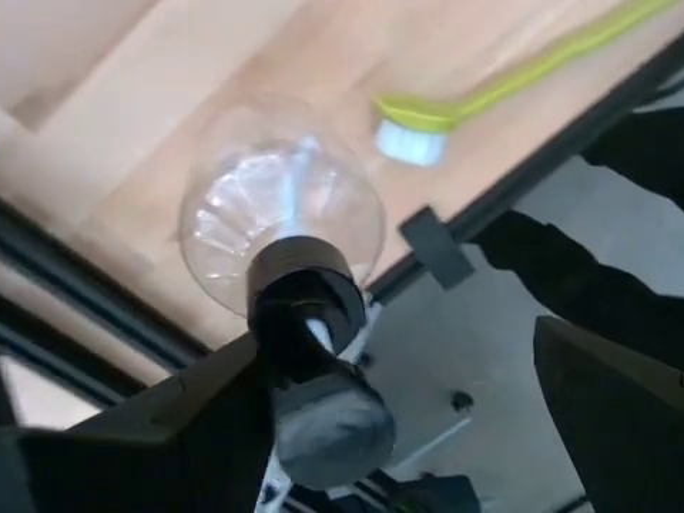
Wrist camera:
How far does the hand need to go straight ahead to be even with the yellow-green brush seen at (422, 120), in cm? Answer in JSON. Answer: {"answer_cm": 14.9}
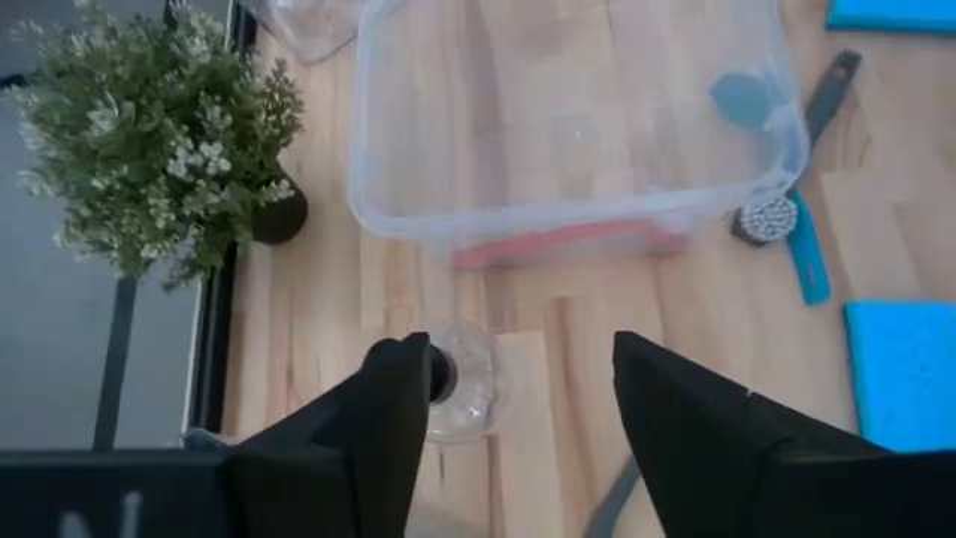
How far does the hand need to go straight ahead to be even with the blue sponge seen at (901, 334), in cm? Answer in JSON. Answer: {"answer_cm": 20.2}
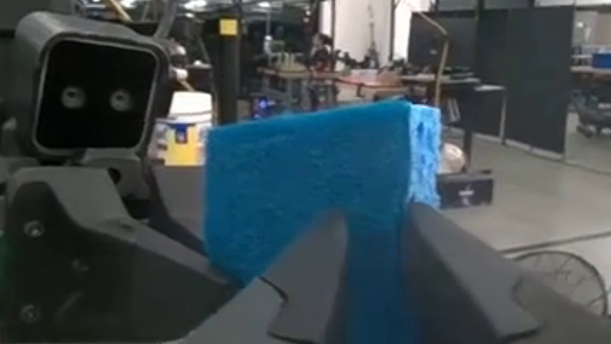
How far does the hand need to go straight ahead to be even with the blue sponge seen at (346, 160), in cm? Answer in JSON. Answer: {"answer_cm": 1.3}
